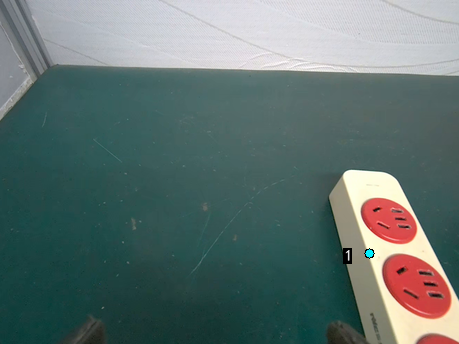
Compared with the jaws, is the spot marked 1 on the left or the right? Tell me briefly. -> The spot marked 1? right.
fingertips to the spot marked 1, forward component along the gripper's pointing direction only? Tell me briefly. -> Approximately 6.2 cm.
